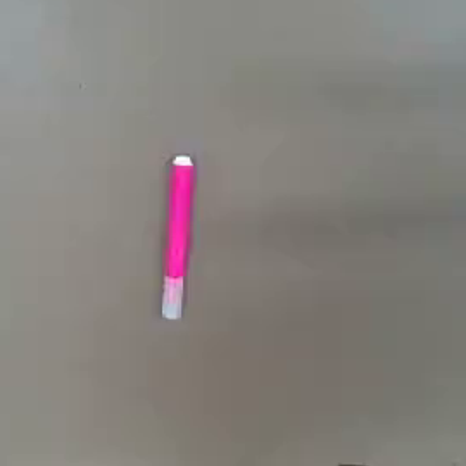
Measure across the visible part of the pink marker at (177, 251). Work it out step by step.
Actual span ≈ 13.3 cm
Endpoints: (173, 318), (183, 156)
Span in the image = √((183 − 173)² + (318 − 156)²) = 162 px
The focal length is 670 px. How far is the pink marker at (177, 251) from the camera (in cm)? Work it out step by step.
Depth = focal length × actual span ÷ span in the image = 670 × 13.3 ÷ 162 = 55.0 cm
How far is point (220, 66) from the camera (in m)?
0.505
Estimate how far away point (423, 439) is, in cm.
60.6
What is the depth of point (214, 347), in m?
0.573
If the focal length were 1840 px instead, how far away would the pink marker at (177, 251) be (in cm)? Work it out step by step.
Depth = focal length × actual span ÷ span in the image = 1840 × 13.3 ÷ 162 = 151.1 cm
